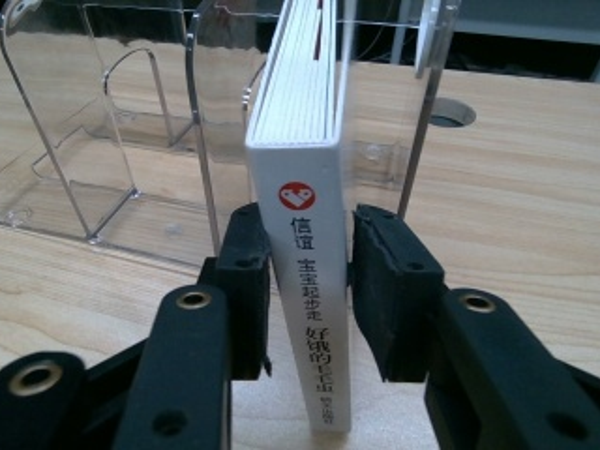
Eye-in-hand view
### For this image, is the camera closer to the spot at [499, 180] or not, when compared with the white book? If something is missing from the image, reply "missing".
No

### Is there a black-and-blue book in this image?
No

